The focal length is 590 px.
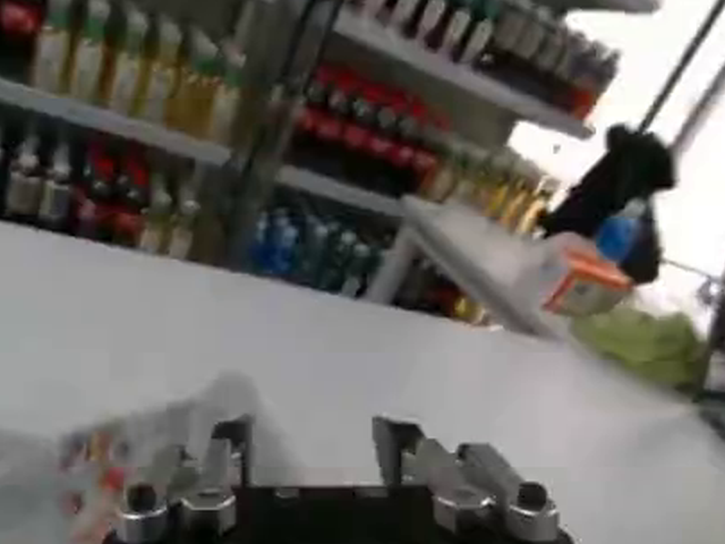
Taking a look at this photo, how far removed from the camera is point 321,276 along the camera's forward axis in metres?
1.585

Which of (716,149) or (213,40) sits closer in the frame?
(213,40)

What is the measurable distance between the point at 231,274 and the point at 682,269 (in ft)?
9.971

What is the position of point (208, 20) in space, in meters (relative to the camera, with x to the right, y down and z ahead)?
(-0.400, -0.650, 1.500)

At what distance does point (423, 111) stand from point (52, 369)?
136.7 centimetres

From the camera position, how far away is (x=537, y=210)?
1.751 metres

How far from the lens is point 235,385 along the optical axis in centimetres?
44.6

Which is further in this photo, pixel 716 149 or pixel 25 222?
pixel 716 149

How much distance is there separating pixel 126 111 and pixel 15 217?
33.0cm

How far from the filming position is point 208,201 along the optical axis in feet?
4.494

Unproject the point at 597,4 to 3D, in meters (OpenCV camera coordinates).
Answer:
(0.654, -0.758, 1.794)

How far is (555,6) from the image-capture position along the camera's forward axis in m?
1.937

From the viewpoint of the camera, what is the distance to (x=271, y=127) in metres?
1.218

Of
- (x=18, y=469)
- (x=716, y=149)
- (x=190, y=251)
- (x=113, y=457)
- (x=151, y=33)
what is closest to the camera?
(x=18, y=469)

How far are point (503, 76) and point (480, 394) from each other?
119.8cm

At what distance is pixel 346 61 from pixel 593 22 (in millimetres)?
1084

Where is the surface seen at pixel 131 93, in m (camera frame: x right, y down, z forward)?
(-0.478, -0.369, 1.177)

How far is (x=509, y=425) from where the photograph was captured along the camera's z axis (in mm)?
606

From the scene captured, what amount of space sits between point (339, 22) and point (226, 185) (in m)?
0.435

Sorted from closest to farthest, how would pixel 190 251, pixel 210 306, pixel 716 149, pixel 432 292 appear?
pixel 210 306, pixel 190 251, pixel 432 292, pixel 716 149

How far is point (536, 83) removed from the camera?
5.486 feet

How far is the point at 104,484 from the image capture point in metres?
0.308

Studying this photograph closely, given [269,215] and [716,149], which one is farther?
[716,149]
